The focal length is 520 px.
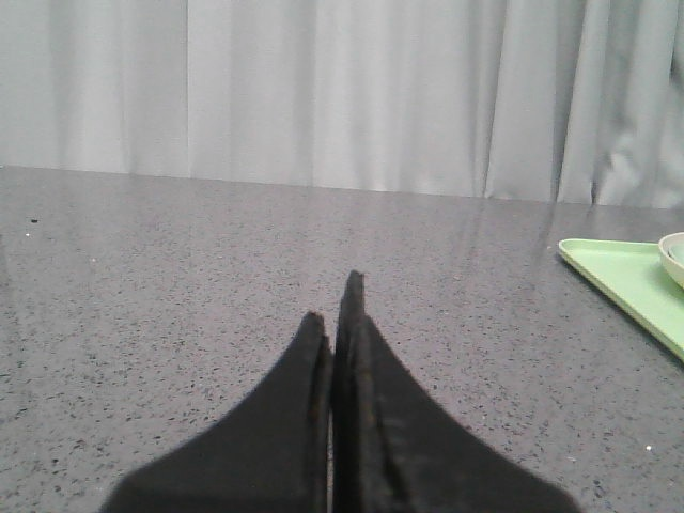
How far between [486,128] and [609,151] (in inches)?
7.46

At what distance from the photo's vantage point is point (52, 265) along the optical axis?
433mm

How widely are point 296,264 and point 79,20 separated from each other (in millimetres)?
499

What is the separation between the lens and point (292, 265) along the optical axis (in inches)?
18.35

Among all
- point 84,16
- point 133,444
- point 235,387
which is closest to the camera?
point 133,444

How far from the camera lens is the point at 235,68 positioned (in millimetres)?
723

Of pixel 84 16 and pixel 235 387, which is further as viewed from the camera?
pixel 84 16

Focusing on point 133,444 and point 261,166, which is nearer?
point 133,444

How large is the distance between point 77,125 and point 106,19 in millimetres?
151

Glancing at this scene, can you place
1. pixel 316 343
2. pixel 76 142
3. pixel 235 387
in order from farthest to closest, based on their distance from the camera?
pixel 76 142, pixel 235 387, pixel 316 343

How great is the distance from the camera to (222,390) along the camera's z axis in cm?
28.5

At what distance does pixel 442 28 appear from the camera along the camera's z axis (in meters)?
0.717

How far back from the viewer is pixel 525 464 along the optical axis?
24.7 cm

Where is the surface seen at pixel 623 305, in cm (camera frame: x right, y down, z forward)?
(21.9, 5.6, 41.2)

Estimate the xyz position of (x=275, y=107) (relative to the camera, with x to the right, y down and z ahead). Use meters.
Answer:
(-0.096, -0.177, 0.740)

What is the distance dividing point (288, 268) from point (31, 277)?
19.9 centimetres

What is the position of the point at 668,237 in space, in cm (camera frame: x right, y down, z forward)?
(31.2, 0.5, 50.7)

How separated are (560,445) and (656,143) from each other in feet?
2.142

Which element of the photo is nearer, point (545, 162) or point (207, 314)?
point (207, 314)

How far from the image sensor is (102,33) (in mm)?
710

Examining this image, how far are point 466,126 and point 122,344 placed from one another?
57.5 cm

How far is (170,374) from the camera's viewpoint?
29.6 cm

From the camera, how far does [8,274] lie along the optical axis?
411 millimetres
